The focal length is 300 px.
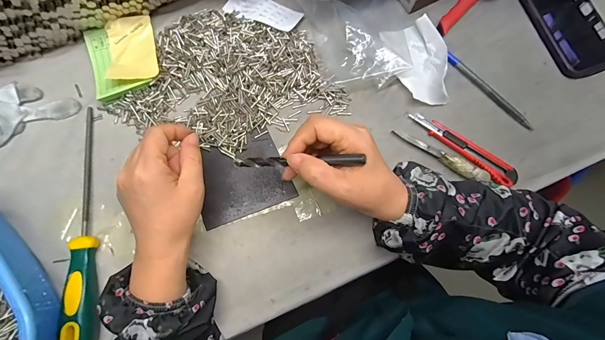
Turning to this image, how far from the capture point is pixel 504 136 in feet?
1.201

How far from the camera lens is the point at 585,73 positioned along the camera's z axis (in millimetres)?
373

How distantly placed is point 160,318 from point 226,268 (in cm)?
8.1

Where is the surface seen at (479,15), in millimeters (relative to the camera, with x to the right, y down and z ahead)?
(232, -203, 400)

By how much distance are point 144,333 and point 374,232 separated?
23.0 centimetres

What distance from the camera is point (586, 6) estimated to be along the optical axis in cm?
40.8

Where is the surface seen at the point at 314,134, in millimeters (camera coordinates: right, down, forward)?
(10, -28, 243)

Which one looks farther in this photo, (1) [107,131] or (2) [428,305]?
(1) [107,131]

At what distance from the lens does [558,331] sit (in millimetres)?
200

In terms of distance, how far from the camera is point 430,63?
37.9 centimetres

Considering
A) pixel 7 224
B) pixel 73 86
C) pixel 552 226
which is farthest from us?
pixel 73 86

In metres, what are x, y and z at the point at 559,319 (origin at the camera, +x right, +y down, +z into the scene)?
(0.181, 0.105, 0.213)

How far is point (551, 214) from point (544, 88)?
18.3 centimetres

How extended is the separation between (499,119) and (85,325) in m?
0.501

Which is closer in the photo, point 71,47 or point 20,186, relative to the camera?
point 20,186

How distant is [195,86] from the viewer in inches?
14.27

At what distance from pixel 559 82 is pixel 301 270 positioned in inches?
15.50

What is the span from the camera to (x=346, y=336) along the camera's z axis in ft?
0.919

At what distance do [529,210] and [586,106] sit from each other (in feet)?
0.687

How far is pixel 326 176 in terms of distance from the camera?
238 mm

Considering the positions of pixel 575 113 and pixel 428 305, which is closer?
pixel 428 305

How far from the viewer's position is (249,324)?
0.998ft

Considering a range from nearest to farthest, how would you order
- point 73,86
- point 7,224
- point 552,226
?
1. point 552,226
2. point 7,224
3. point 73,86
